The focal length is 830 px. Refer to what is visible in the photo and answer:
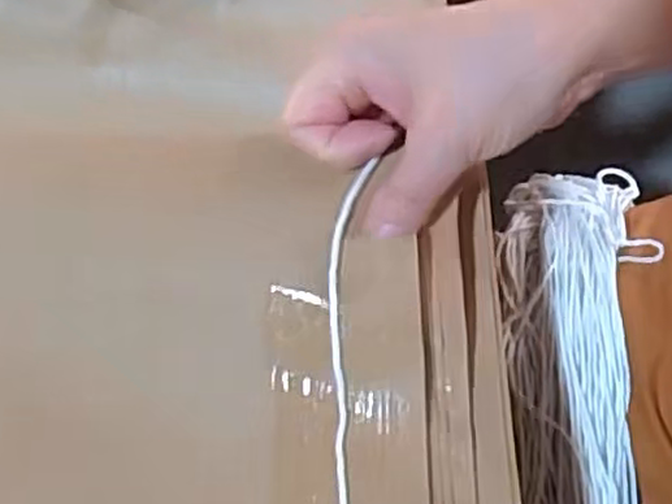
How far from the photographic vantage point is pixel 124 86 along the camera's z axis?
40.5cm

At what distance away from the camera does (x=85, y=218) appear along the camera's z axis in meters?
0.340

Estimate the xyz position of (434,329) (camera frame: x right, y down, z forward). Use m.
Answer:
(0.040, 0.030, 0.318)

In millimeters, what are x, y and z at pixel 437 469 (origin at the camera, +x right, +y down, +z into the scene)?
(39, 80, 306)

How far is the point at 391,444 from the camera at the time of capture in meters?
0.304

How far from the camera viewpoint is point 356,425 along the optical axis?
1.006 ft

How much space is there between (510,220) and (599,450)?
14.0 centimetres

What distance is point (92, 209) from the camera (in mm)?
341

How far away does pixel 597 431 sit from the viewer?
41.7 cm

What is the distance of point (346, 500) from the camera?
11.70 inches

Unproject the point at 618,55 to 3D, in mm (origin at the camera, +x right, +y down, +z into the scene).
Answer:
(104, -72, 291)

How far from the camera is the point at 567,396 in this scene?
42.2cm

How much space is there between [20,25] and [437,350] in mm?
253

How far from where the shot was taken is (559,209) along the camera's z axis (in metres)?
0.458
